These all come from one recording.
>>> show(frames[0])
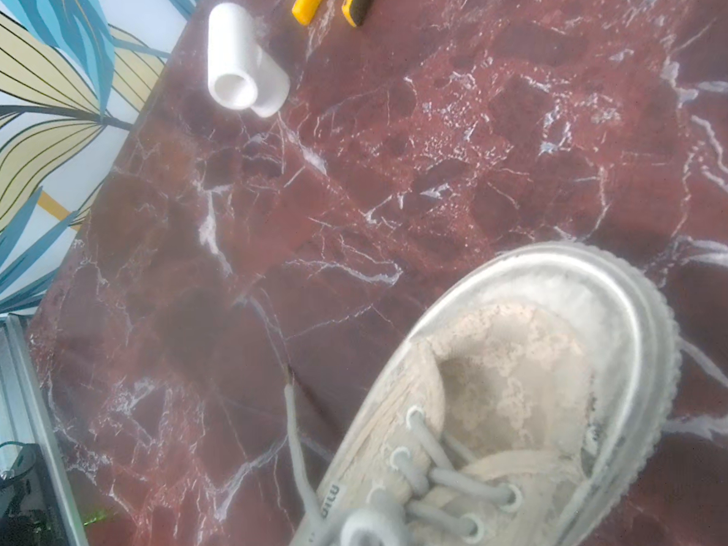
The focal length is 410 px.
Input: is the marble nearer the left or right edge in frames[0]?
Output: Right.
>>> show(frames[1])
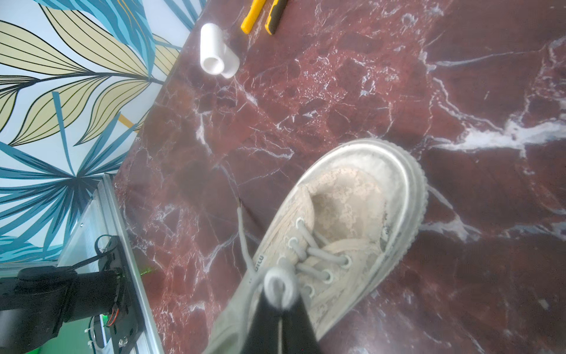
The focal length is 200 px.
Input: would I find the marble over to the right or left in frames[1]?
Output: Right.
